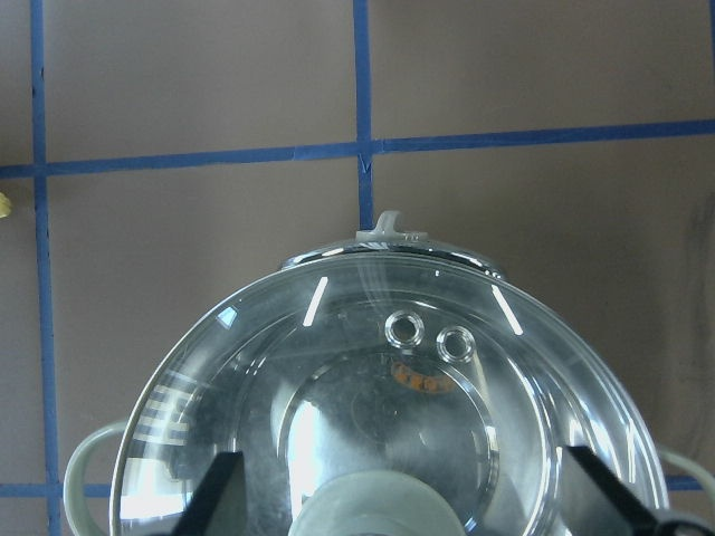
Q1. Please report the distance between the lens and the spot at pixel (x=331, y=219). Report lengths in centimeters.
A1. 36.7 centimetres

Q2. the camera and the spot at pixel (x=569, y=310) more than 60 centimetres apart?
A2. no

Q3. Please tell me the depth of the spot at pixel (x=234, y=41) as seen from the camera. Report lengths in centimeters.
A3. 37.5 centimetres

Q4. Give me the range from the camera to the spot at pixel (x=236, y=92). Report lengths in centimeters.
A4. 37.4 centimetres

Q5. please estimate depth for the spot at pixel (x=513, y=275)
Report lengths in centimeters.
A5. 35.6 centimetres

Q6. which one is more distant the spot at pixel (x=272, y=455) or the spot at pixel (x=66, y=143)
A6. the spot at pixel (x=66, y=143)

